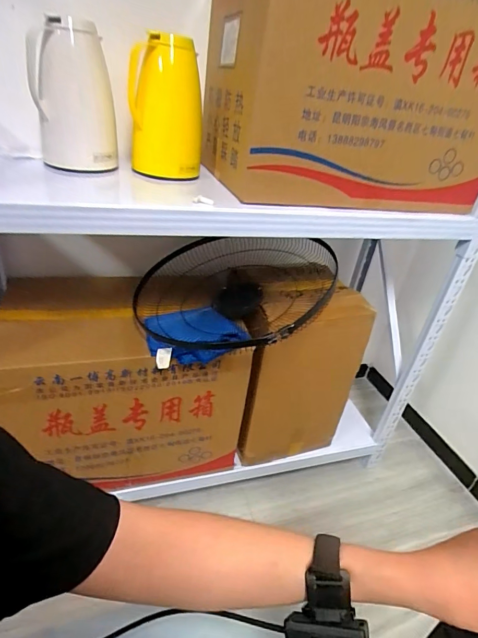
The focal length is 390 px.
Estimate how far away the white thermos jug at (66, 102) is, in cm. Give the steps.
Opposite edges: (57, 14), (84, 172)
Actual size ≈ 32.3 cm
Apparent size = √((84 − 57)² + (172 − 14)²) = 160 px
Distance = focal length × actual size ÷ apparent size = 390 × 32.3 ÷ 160 = 78.7 cm
